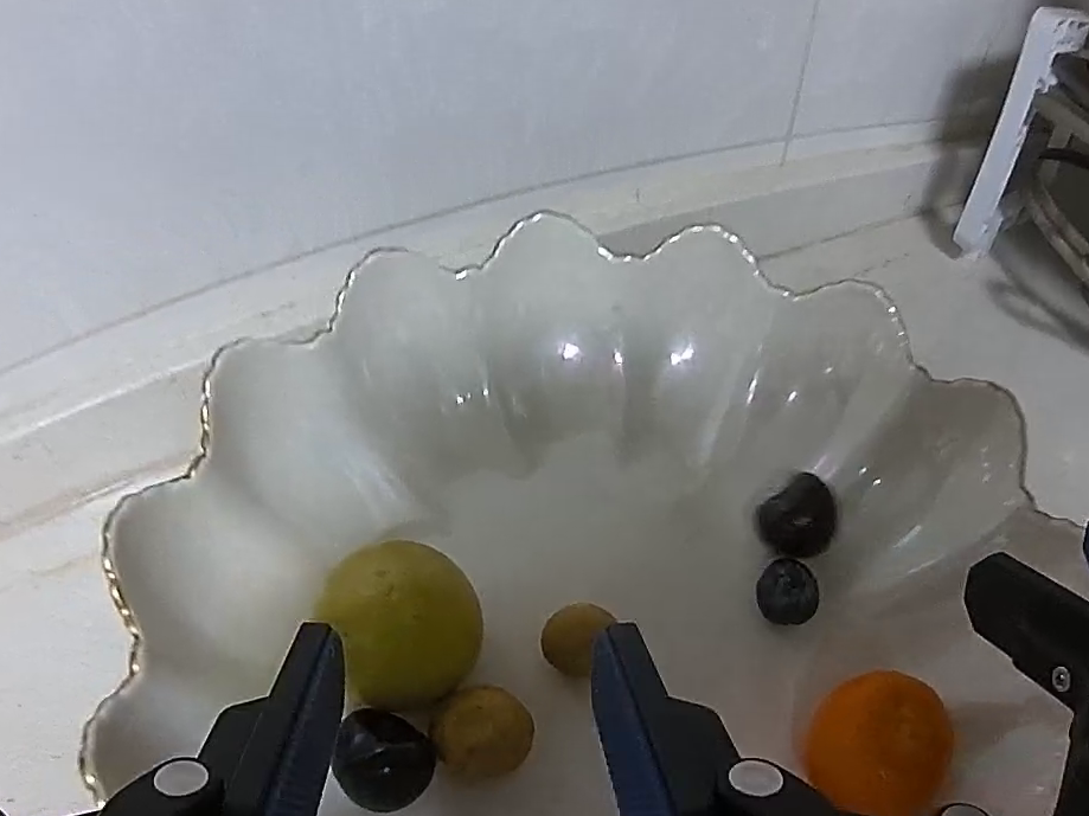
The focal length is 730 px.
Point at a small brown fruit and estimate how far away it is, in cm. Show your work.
Position in the image: (482, 733)
Edge pixels: (437, 747), (531, 716)
Size in the image = √((531 - 437)² + (747 - 716)²) = 99 px
Real size ≈ 2.6 cm
Distance = focal length · real size / size in the image = 730 · 2.6 / 99 = 19.2 cm
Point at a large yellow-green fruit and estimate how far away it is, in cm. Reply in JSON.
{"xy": [402, 624], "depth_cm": 18.4}
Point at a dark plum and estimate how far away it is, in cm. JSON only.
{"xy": [384, 757], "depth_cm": 17.5}
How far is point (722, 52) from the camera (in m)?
0.26
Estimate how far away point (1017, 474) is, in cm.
18.6
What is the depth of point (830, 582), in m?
0.22
